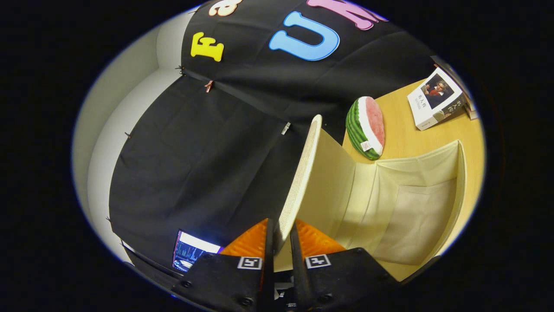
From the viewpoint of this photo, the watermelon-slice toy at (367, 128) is 16.7 in away.
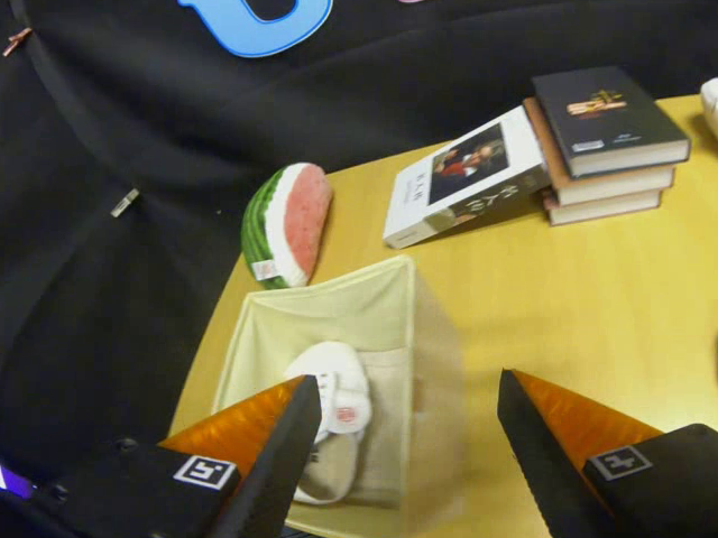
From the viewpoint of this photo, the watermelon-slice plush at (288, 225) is 24.6 in away.
